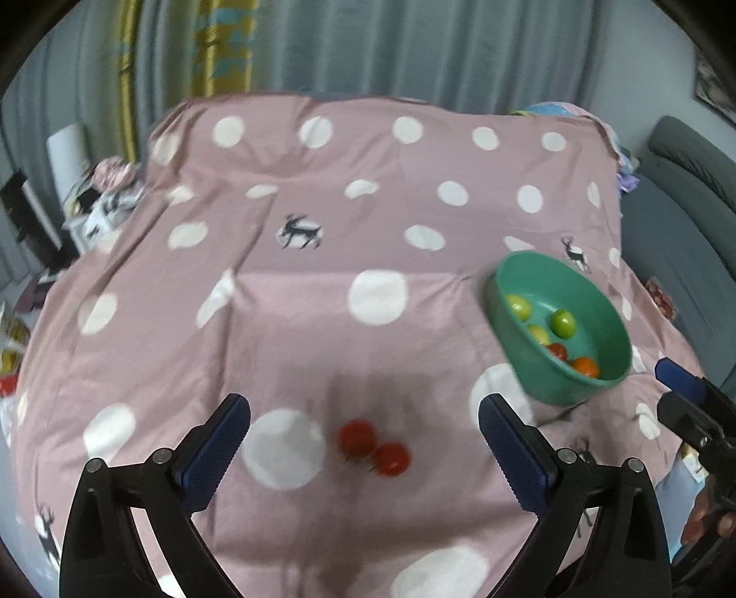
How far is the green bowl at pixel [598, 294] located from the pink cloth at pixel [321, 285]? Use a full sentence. The actual distance between the green bowl at pixel [598, 294] and the pink cloth at pixel [321, 285] is close to 37.1 cm.
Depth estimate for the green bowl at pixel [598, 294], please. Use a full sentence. As far as I can tell, the green bowl at pixel [598, 294] is 29.5 cm from the camera.
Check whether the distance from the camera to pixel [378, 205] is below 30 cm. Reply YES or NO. NO
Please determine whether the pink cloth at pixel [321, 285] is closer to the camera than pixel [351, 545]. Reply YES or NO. NO
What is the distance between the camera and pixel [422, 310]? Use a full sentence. Seen from the camera, pixel [422, 310] lies at a depth of 32.4 cm.
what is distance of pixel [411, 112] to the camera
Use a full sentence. The distance between the lens and pixel [411, 112] is 52.1 cm.
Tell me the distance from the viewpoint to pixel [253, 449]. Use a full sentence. Pixel [253, 449] is at a depth of 19.8 cm.
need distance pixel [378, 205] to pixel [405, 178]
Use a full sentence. A straight line from pixel [378, 205] to pixel [405, 178] would be 12.4 cm long.
